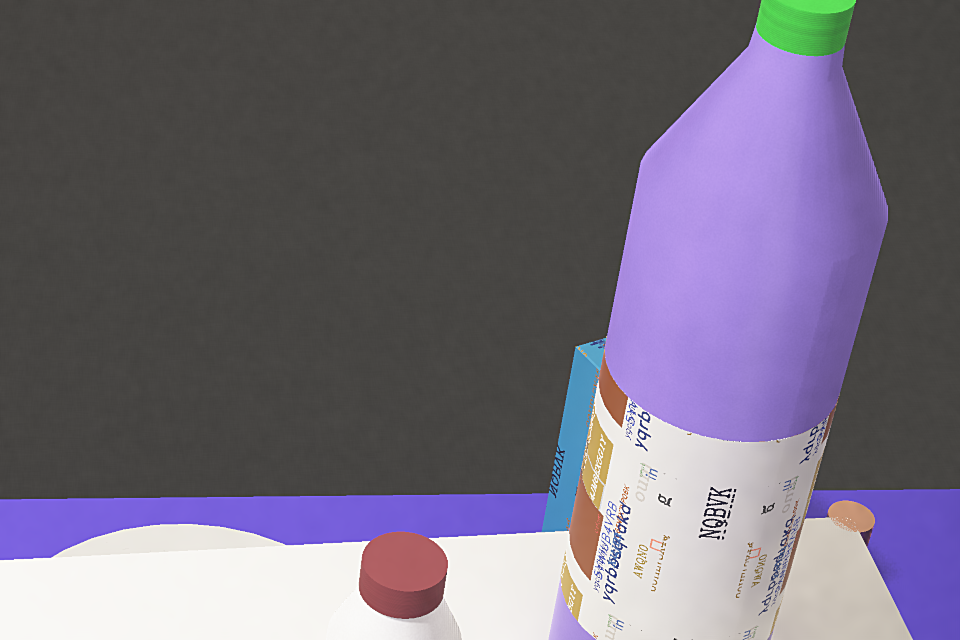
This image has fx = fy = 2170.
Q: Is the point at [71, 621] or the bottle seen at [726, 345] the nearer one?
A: the bottle seen at [726, 345]
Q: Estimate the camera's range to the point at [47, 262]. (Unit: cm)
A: 246 centimetres
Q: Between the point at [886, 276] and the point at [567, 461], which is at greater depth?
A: the point at [886, 276]
